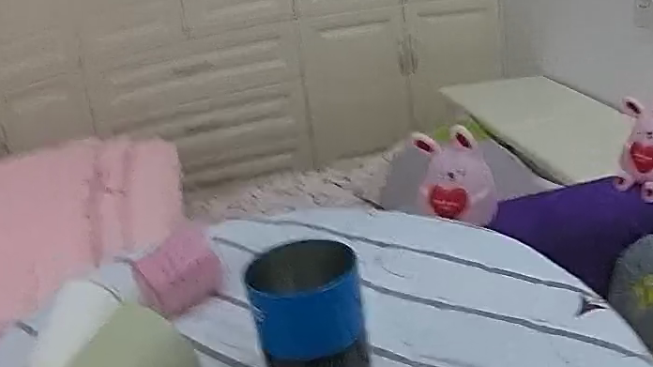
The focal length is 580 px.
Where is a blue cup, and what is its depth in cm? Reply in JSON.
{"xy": [302, 299], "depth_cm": 29.2}
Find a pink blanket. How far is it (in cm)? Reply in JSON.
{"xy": [37, 219], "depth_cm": 106.2}
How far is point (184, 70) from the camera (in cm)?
187.4
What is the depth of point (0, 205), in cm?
112.2
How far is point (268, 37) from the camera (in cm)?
191.5
